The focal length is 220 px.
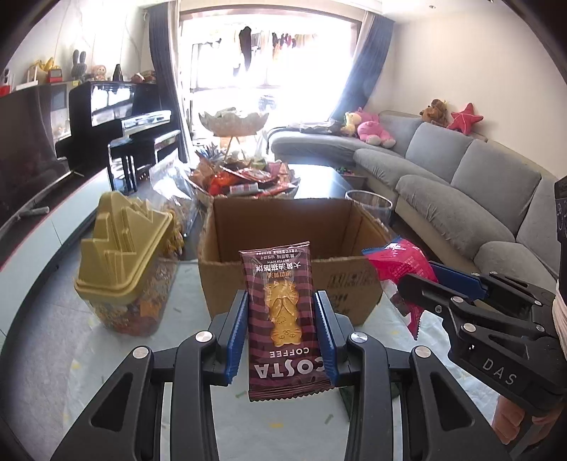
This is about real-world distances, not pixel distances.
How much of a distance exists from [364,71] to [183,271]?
2984mm

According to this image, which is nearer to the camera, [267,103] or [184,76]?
[184,76]

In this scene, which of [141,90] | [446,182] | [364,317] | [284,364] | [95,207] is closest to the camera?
[284,364]

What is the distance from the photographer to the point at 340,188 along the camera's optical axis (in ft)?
2.70

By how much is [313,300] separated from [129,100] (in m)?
2.46

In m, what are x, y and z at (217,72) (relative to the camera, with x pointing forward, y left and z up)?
(2.967, 1.155, 3.060)

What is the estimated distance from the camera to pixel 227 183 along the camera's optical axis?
19.45 inches

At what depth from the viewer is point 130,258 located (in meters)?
0.24

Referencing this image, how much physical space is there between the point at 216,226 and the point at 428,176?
1.59m

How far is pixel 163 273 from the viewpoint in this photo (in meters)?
0.33

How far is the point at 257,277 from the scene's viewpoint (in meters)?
0.12

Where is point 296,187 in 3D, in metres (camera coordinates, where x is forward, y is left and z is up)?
(0.484, -0.035, 0.122)

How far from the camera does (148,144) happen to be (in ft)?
5.05

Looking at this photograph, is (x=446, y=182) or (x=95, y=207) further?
(x=446, y=182)

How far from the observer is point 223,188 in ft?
1.62

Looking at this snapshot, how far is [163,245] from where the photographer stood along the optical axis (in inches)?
12.81

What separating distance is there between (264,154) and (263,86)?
359.1 centimetres

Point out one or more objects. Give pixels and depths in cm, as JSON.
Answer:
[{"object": "open cardboard box", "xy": [227, 277], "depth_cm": 21.0}, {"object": "gold-lidded candy jar", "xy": [124, 270], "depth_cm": 22.6}, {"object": "maroon Costa Coffee biscuit packet", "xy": [282, 319], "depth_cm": 11.1}]
